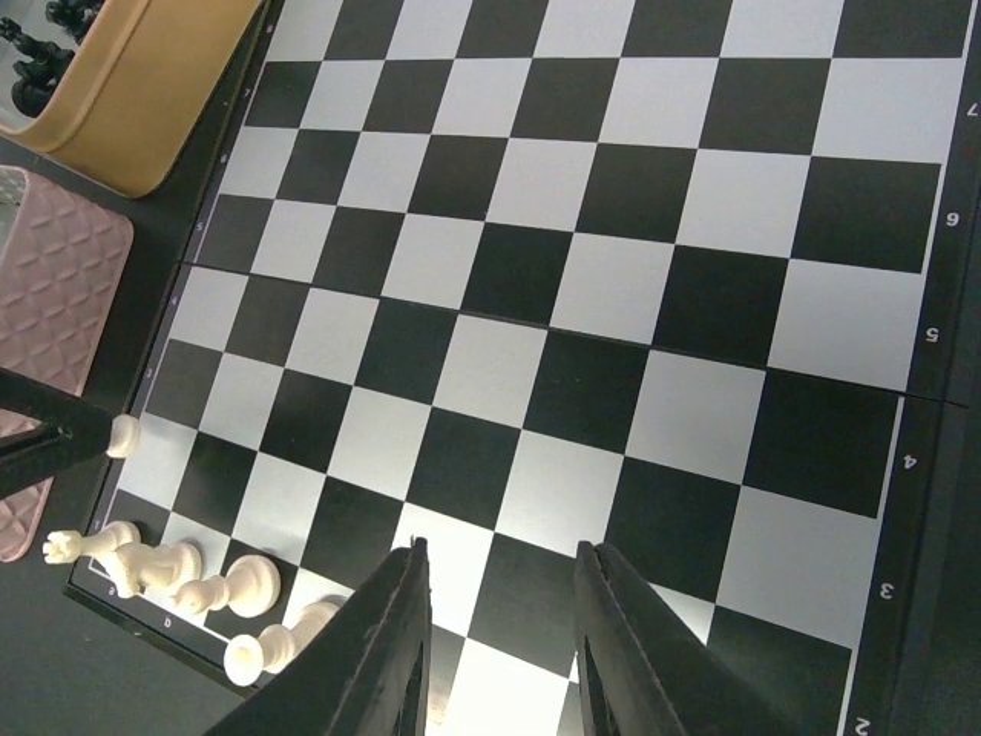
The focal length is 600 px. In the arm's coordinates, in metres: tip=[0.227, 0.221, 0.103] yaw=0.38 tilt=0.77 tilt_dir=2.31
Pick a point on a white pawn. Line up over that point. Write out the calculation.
White pawn: at (250, 586)
Where the gripper would land: (593, 556)
Gap right in the picture ≈ -0.110 m
Gap up in the picture ≈ -0.011 m
Picture right, in the arm's axes = (cos(yaw), sin(yaw)) = (cos(0.38), sin(0.38)) = (0.929, 0.371)
Picture up, in the arm's axes = (-sin(yaw), cos(yaw)) = (-0.371, 0.929)
Move = gap right · picture right + gap up · picture up = -0.110 · (0.929, 0.371) + (-0.011) · (-0.371, 0.929) = (-0.098, -0.051) m
Target = tip + move = (0.227, 0.221) + (-0.098, -0.051) = (0.129, 0.170) m
Length of the move = √((-0.098)² + (-0.051)²) = 0.110 m
Lined up before the move (within 0.02 m)? 0.110 ≥ 0.02, so no
